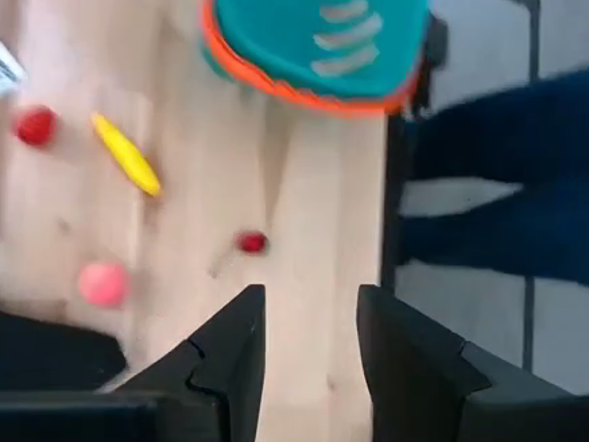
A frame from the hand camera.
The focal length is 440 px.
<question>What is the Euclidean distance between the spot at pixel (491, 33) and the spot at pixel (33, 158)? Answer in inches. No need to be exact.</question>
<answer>Somewhere around 79 inches.</answer>
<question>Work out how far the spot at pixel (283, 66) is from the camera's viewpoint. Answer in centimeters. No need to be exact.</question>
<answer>28 centimeters.</answer>
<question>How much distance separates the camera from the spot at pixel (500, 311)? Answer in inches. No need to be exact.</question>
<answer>Roughly 70 inches.</answer>
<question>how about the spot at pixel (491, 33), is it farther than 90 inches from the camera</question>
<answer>nope</answer>
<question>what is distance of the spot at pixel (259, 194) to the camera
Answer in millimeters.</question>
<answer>Approximately 371 millimeters.</answer>
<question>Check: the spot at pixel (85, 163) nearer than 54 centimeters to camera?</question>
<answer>yep</answer>
